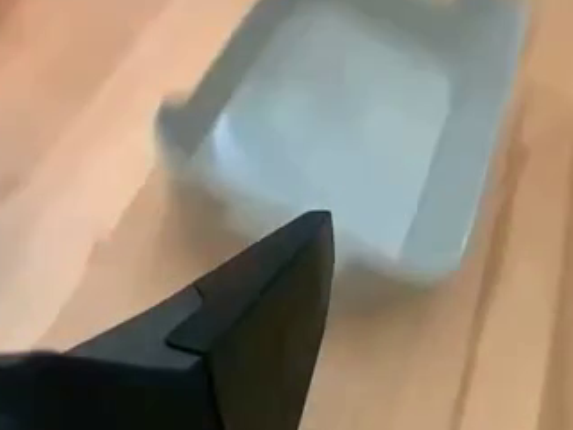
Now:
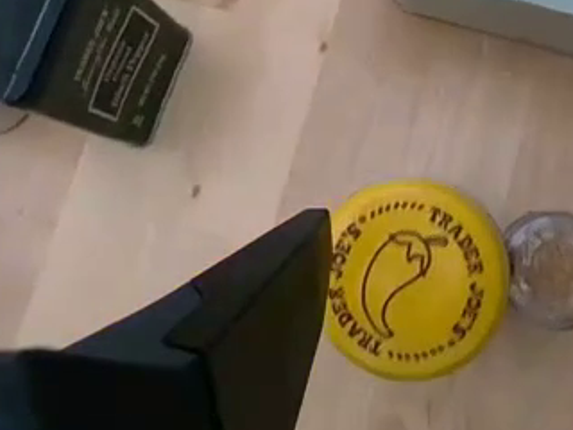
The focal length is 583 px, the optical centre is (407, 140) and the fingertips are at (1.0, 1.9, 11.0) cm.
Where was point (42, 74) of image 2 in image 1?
out of view
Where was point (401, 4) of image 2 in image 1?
[178, 235]
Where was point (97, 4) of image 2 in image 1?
out of view
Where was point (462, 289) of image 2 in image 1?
out of view
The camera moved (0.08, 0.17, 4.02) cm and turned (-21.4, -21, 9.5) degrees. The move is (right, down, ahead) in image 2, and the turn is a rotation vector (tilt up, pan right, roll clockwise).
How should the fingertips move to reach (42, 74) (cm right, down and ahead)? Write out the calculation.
Same point in image 1: out of view, so can't triangulate
Estimated depth ≈ 18.0 cm
Right of the camera = (x − centre x) × depth ÷ focal length = (42 − 407) × 18.0 ÷ 583 = -11.3 cm
Down from the camera = (y − centre y) × depth ÷ focal length = (74 − 140) × 18.0 ÷ 583 = -2.0 cm
Offset = (right, down, depth) − fingertips = (-11.3, -2.0, 18.0) − (1.0, 1.9, 11.0) = (-12.3, -3.9, 7.0) cm
Between the fingers? no
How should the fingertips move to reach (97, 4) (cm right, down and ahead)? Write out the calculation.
Same point in image 1: out of view, so can't triangulate
Estimated depth ≈ 19.4 cm
Right of the camera = (x − centre x) × depth ÷ focal length = (97 − 407) × 19.4 ÷ 583 = -10.3 cm
Down from the camera = (y − centre y) × depth ÷ focal length = (4 − 140) × 19.4 ÷ 583 = -4.5 cm
Offset = (right, down, depth) − fingertips = (-10.3, -4.5, 19.4) − (1.0, 1.9, 11.0) = (-11.3, -6.4, 8.4) cm
Between the fingers? no
